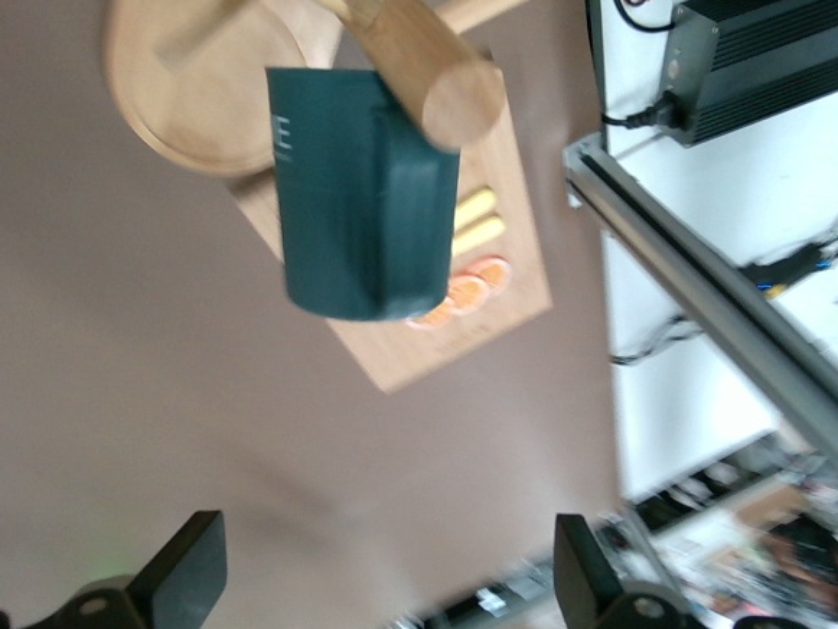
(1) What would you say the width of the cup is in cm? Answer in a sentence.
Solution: Edge to edge, the cup spans 6.3 centimeters.
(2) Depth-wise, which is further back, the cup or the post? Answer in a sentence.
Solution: Between the cup and the post, the one lying at greater depth is the cup.
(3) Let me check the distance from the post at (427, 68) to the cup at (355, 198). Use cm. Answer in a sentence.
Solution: The cup lies at a distance from the post of about 5.4 centimeters.
